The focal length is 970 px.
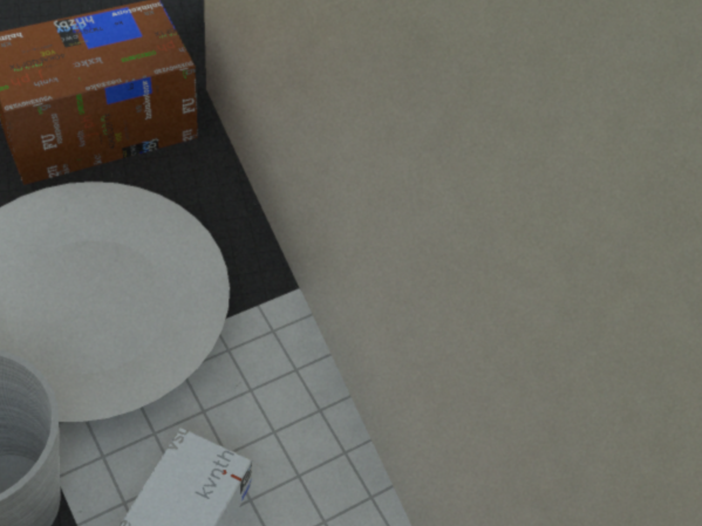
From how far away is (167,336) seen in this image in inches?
23.05

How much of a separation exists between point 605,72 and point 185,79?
42.0cm

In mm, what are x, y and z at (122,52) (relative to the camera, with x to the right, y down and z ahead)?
(-146, -135, 627)

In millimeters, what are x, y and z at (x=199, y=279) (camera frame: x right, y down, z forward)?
(-94, 10, 604)

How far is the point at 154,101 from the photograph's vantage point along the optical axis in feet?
2.092

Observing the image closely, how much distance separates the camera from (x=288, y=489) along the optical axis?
21.51 inches

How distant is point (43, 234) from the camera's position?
616 mm

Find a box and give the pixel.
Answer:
(90, 88)

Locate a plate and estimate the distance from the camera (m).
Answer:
(89,294), 0.600 m

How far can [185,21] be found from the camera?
751mm

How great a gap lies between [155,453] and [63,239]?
0.158m

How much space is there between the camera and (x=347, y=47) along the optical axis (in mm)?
429

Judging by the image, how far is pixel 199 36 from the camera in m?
0.743

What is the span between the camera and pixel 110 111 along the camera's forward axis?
628mm

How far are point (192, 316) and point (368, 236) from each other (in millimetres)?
163
